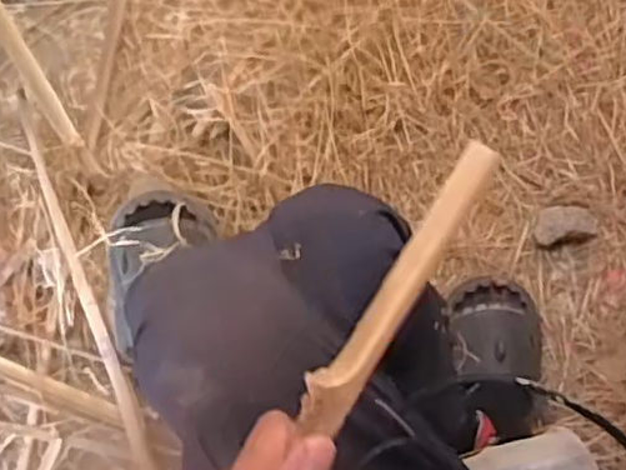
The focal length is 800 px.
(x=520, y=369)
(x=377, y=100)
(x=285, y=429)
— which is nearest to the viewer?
(x=285, y=429)

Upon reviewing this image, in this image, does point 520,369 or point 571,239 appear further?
point 571,239

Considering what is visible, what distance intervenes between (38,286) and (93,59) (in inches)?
12.15

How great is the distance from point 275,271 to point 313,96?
55.1 cm

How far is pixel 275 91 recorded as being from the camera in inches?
39.35

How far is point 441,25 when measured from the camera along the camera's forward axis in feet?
3.424

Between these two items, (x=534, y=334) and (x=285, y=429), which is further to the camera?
(x=534, y=334)

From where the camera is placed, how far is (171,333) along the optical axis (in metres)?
0.434

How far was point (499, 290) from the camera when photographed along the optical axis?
3.212 ft

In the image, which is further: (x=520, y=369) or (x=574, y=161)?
(x=574, y=161)

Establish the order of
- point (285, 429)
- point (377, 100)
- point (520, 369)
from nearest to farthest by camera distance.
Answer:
1. point (285, 429)
2. point (520, 369)
3. point (377, 100)

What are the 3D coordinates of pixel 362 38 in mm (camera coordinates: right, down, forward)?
(64, -252, 1026)

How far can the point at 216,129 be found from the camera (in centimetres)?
98.6

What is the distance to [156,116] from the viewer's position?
101.1 centimetres

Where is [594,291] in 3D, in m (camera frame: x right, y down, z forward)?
(0.352, 0.071, 1.003)

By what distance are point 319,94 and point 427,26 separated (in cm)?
17.4

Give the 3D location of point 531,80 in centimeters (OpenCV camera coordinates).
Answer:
(28.7, -20.2, 105.0)

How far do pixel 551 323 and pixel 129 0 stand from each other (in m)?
0.682

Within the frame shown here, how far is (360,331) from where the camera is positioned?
351mm

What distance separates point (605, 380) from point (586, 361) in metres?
0.030

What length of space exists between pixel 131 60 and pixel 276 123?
0.225 metres

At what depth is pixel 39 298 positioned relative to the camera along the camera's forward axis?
38.11 inches

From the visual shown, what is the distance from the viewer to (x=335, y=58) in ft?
3.337
